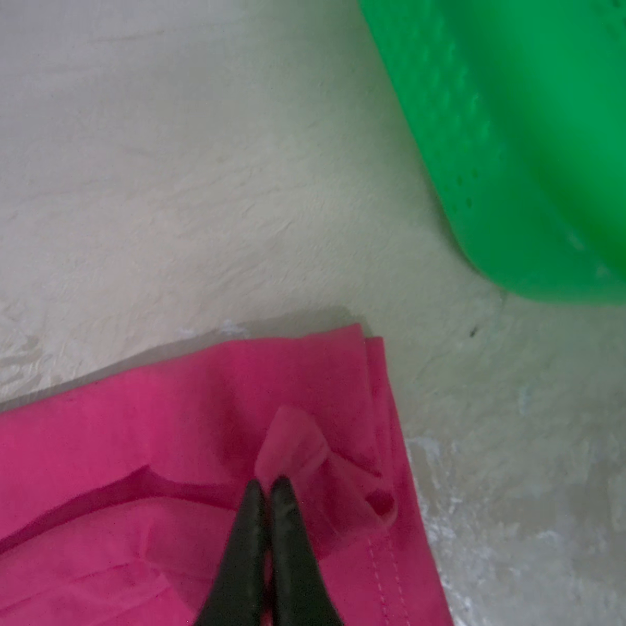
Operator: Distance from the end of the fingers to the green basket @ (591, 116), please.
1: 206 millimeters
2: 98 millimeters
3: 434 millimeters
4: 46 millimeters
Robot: 2
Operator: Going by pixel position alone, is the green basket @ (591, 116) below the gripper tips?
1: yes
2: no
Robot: 2
